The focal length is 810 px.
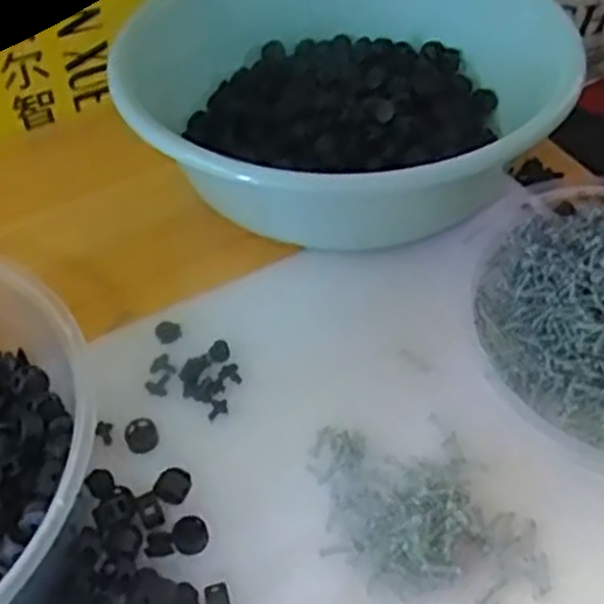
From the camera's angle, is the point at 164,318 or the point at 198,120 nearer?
the point at 164,318

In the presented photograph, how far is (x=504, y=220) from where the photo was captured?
56.2 centimetres

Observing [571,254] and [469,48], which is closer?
[571,254]

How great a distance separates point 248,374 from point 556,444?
0.592ft

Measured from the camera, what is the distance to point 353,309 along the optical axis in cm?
51.1

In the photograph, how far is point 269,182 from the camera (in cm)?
47.7

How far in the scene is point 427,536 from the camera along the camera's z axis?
0.40 meters

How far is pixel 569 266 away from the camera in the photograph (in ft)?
1.62

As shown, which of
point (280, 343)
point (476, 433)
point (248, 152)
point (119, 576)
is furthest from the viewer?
point (248, 152)

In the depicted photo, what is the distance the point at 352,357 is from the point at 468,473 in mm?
101

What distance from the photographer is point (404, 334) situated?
499 mm

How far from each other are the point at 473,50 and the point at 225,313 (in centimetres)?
30.3

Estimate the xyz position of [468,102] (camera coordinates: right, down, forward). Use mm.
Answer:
(127, -152, 612)

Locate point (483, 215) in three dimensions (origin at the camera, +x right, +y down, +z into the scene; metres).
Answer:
(0.128, -0.061, 0.567)

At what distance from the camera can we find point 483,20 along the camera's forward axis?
0.61 metres

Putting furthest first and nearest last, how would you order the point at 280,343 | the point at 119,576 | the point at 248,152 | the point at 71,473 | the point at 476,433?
1. the point at 248,152
2. the point at 280,343
3. the point at 476,433
4. the point at 119,576
5. the point at 71,473

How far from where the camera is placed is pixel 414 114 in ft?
1.90

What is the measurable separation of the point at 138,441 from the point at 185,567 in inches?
3.22

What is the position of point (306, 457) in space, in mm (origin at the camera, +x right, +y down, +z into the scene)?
(2, 86, 446)

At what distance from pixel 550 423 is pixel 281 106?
311 millimetres

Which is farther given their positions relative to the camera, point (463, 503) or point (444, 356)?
point (444, 356)

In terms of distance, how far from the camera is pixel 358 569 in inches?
15.84

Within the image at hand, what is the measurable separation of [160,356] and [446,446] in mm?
180
